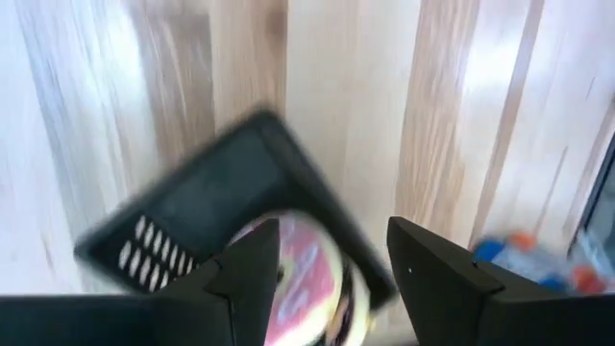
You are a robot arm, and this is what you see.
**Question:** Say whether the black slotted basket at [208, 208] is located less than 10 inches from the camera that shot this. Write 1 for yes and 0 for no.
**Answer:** 1

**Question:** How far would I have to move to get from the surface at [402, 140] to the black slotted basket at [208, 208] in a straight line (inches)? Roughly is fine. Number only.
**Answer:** 6

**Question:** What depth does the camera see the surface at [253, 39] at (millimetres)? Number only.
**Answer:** 178

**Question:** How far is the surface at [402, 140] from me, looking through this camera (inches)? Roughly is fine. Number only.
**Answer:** 9

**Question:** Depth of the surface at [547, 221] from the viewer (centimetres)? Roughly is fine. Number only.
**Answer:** 31

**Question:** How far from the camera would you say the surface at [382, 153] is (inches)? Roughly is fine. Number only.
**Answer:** 9

